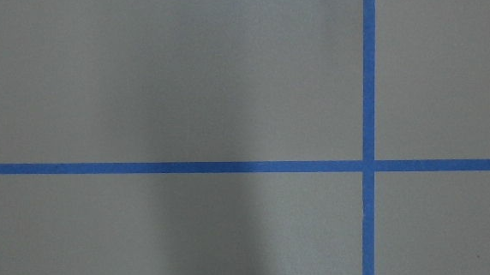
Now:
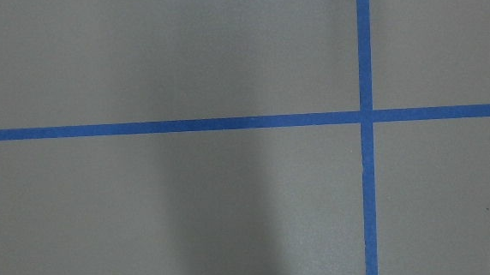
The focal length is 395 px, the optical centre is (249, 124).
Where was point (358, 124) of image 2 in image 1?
[360, 173]
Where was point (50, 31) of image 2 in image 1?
[63, 70]
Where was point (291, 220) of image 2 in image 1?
[293, 262]
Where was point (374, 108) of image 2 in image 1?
[376, 158]
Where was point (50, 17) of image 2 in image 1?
[64, 57]
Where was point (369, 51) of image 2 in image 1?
[372, 104]
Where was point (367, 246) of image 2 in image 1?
out of view
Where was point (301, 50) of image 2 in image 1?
[308, 100]
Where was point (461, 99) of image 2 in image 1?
[457, 153]
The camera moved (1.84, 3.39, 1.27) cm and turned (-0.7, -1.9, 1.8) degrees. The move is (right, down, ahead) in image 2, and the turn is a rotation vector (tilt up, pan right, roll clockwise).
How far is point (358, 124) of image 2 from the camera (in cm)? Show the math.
Match in image 1: (360, 173)
Lens distortion: small
Corrected for the turn = (360, 173) rotated by (0.7, 1.9, -1.8) degrees = (376, 165)
Disparity in y = 165 - 124 = 41 px
Pixels from centre = 165 - 124 = 41 px
Depth = (focal length * move down - pixels from centre * move ahead) / disparity = (395 * 3.39 - 41 * 1.27) / 41 = (1339.05 - 52.07) / 41 = 1286.98 / 41 = 31.4 cm
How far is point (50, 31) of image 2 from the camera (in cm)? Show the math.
Match in image 1: (63, 70)
Lens distortion: small
Corrected for the turn = (63, 70) rotated by (0.7, 1.9, -1.8) degrees = (77, 72)
Disparity in y = 72 - 31 = 41 px
Pixels from centre = 72 - 124 = -52 px
Depth = (focal length * move down - pixels from centre * move ahead) / disparity = (395 * 3.39 - (-52) * 1.27) / 41 = (1339.05 - (-66.04)) / 41 = 1405.09 / 41 = 34.3 cm
